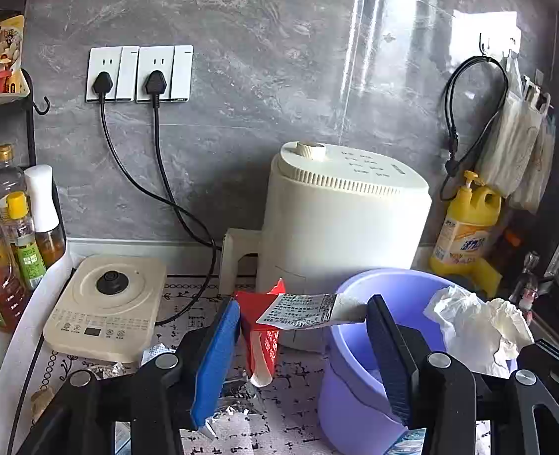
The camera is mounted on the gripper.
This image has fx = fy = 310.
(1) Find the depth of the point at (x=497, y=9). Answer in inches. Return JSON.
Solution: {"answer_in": 16.2}
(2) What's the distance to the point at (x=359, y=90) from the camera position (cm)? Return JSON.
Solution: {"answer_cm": 47.3}
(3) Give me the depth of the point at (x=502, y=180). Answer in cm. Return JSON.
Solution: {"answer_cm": 51.9}
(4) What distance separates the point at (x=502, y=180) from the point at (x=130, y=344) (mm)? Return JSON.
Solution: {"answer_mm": 737}
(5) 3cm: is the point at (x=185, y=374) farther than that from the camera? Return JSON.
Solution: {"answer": true}
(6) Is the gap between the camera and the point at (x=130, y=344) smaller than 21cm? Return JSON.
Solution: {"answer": false}
